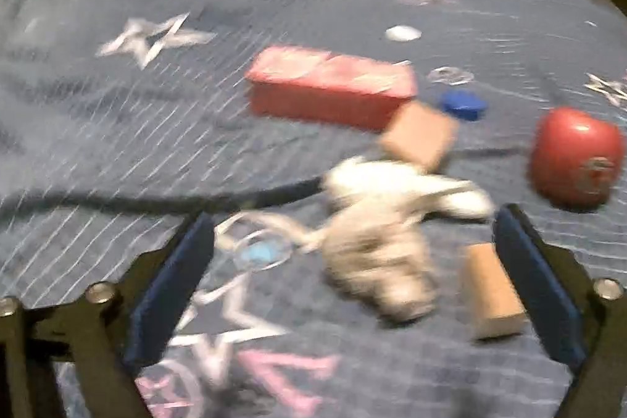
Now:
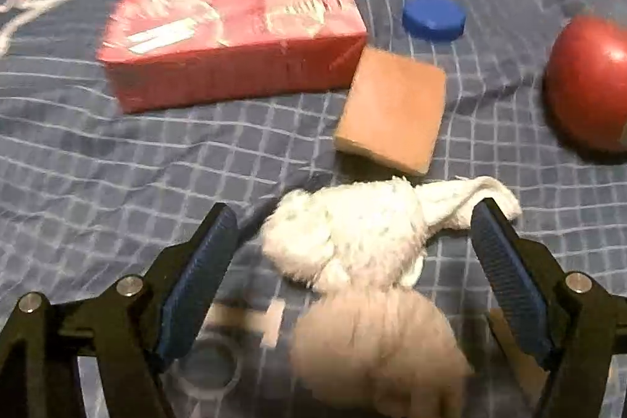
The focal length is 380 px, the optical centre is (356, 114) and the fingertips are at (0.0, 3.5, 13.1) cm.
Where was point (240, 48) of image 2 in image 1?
[334, 91]
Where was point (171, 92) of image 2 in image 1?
[285, 106]
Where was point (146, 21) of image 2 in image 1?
[278, 63]
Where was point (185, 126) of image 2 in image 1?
[288, 128]
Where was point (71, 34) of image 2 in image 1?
[212, 61]
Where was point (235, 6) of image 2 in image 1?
[335, 68]
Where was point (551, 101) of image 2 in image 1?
[534, 164]
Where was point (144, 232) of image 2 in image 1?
[245, 177]
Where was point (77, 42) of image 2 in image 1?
[217, 66]
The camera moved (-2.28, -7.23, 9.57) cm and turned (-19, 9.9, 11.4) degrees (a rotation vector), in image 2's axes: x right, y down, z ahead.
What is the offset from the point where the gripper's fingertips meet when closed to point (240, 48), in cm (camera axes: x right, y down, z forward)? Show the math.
Same point in image 1: (334, 91)
Lens distortion: small
With the camera's turn undone = (334, 91) rotated by (19, -9.9, -11.4) degrees = (244, -33)
Parallax in y = -33 - 48 = -81 px
Pixels from centre = -33 - 114 = -147 px
Depth = (focal length * move down - pixels from centre * move ahead) / parallax = (380 * (-7.23) - (-147) * 9.57) / (-81) = (-2747.4 - (-1406.79)) / (-81) = -1340.61 / (-81) = 16.6 cm
Right of the camera: about -5.2 cm
Down from the camera: about -3.0 cm
From the fingertips = (right, down, depth) - fingertips = (-5.2, -3.0, 16.6) - (0.0, 3.5, 13.1) = (-5.2, -6.5, 3.5) cm
Between the fingers? no
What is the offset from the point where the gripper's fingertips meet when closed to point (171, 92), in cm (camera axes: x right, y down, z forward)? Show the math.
Same point in image 1: (285, 106)
Lens distortion: large, but it has little effect on this depth
With the camera's turn undone = (285, 106) rotated by (19, -9.9, -11.4) degrees = (194, -6)
Parallax in y = -6 - 92 = -98 px
Pixels from centre = -6 - 114 = -120 px
Depth = (focal length * move down - pixels from centre * move ahead) / parallax = (380 * (-7.23) - (-120) * 9.57) / (-98) = (-2747.4 - (-1148.4)) / (-98) = -1599 / (-98) = 16.3 cm
Right of the camera: about -8.7 cm
Down from the camera: about -1.0 cm
From the fingertips = (right, down, depth) - fingertips = (-8.7, -1.0, 16.3) - (0.0, 3.5, 13.1) = (-8.7, -4.5, 3.2) cm
Between the fingers? no
